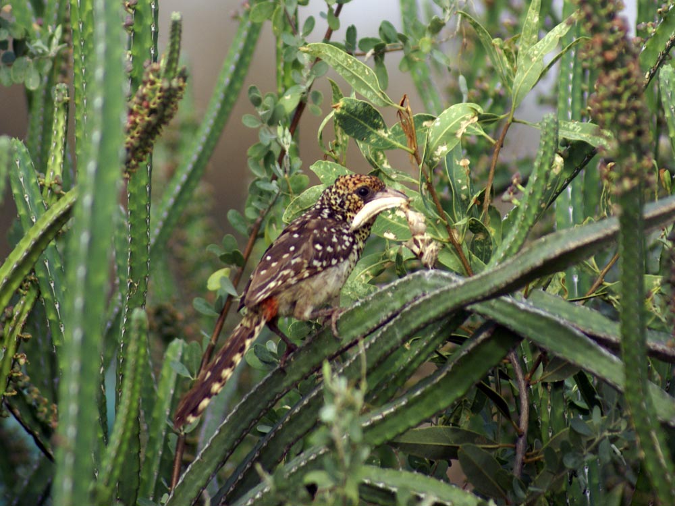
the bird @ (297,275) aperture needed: 4.3 cm
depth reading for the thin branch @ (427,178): 51.9 cm
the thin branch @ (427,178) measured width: 0.3 cm
